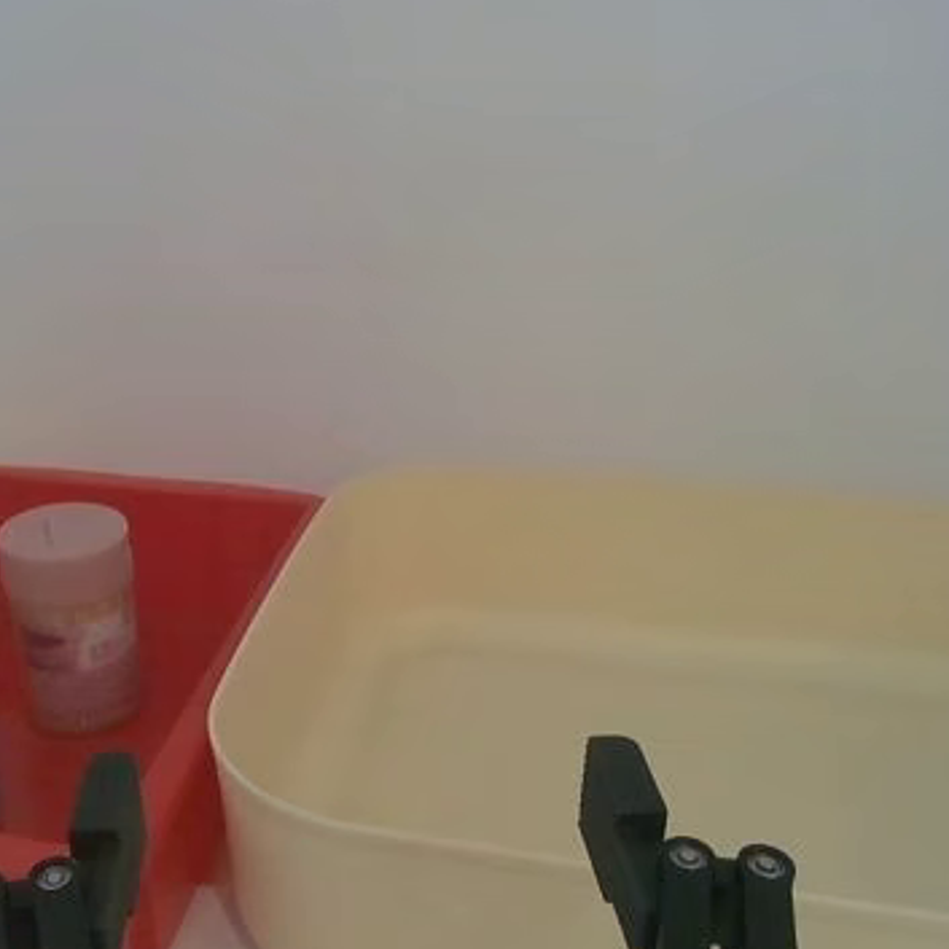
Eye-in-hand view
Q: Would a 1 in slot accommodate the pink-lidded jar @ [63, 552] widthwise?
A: nope
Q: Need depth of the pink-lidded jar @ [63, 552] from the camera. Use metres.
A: 0.385
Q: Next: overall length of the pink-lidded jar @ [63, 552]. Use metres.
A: 0.089
